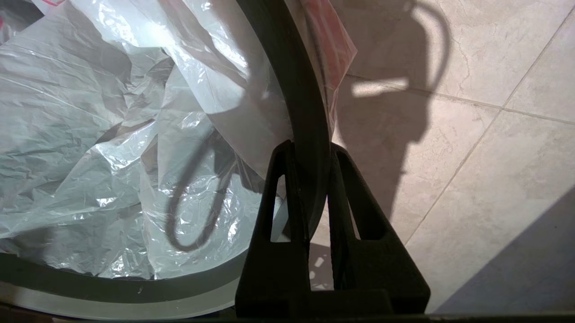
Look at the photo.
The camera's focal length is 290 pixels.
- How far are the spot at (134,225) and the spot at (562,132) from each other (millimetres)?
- 508 millimetres
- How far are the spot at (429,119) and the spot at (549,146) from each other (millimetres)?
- 174 millimetres
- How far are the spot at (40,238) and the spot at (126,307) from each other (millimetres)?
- 70 millimetres
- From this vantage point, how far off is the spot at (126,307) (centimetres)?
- 17.8 centimetres
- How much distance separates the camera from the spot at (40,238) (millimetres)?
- 180 millimetres
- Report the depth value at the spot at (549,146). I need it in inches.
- 15.6 inches
